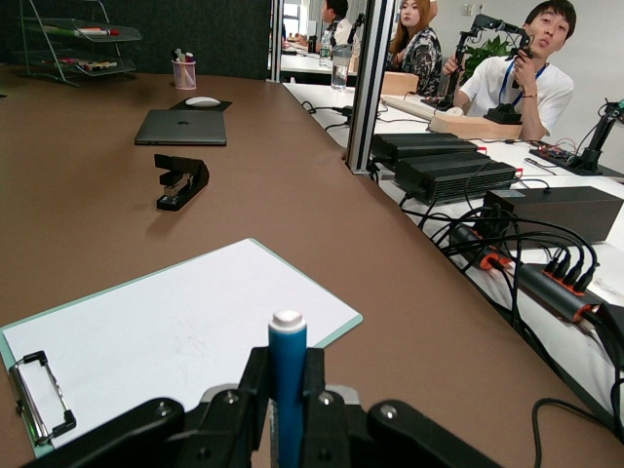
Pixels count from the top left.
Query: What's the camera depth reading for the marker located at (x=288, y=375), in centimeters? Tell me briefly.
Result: Around 14.9 cm.
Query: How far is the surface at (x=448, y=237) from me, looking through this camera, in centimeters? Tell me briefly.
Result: Close to 59.6 cm.
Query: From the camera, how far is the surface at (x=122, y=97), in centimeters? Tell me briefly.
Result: It's about 128.2 cm away.
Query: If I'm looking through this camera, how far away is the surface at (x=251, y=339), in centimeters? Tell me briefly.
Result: Roughly 38.9 cm.
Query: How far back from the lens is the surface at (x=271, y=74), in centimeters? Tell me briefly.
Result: Maybe 191.7 cm.
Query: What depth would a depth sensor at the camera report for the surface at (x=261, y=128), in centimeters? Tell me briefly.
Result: Its depth is about 110.4 cm.
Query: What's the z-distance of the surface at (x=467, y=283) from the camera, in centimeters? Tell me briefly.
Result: About 51.5 cm from the camera.
